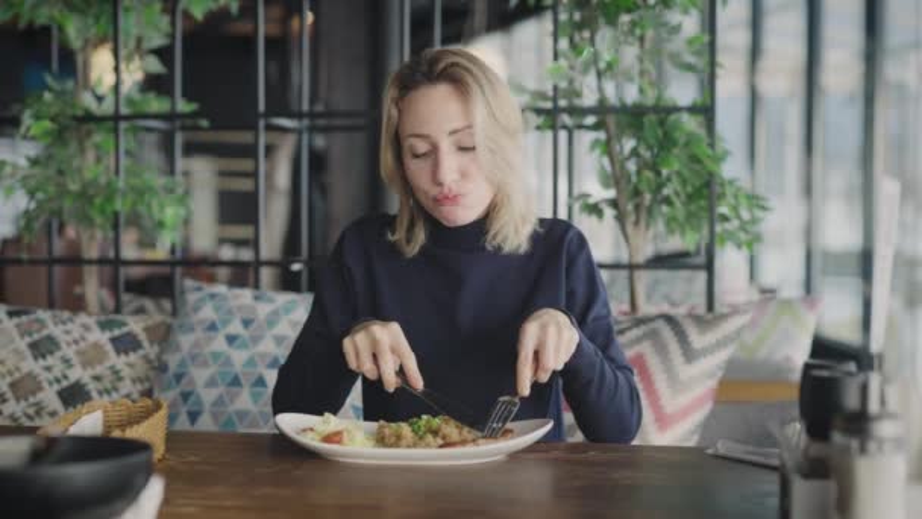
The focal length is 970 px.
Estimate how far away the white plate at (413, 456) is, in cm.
114.2
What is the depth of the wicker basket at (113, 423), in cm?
120.7
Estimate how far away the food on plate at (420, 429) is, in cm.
122.3
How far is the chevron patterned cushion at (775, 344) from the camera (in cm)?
244.1
